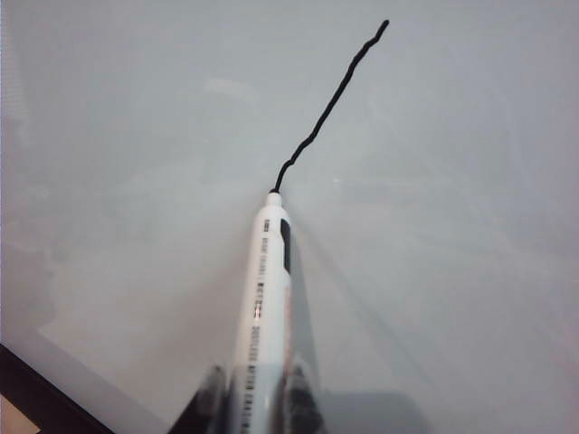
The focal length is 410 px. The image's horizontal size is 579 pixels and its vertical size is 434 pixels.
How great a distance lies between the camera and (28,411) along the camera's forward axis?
0.427 metres
